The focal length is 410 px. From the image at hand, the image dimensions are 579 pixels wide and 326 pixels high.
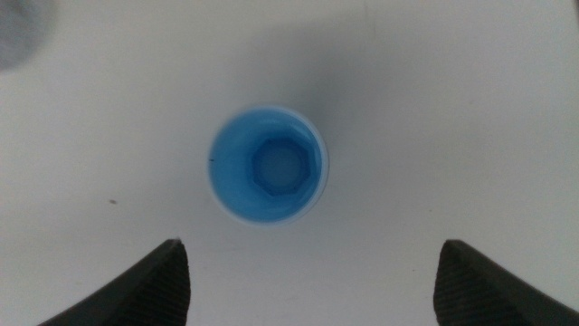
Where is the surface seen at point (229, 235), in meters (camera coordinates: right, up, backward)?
(-0.041, -0.053, -0.306)

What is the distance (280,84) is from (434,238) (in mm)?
159

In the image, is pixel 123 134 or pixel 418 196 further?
pixel 123 134

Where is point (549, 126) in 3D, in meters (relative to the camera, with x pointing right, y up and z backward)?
(0.187, 0.027, -0.288)

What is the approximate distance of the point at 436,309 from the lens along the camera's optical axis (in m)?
0.12

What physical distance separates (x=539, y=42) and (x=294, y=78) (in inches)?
6.95

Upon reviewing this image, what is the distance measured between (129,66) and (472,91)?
258mm

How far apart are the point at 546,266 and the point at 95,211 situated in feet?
1.08

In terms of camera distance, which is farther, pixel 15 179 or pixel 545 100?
pixel 15 179

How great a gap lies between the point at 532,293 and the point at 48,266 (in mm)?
333

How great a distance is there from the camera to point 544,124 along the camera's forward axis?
0.946ft

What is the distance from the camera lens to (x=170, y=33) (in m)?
0.32

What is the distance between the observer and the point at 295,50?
1.017 ft

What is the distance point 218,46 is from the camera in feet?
1.04

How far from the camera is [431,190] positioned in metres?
0.29

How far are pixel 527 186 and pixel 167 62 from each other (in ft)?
0.92

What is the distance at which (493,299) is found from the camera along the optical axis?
0.288ft

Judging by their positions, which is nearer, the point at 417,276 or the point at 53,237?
the point at 417,276

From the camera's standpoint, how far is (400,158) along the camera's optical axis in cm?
29.7

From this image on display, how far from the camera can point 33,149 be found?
0.32 m

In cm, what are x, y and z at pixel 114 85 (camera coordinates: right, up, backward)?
(-13.2, 6.2, -32.1)
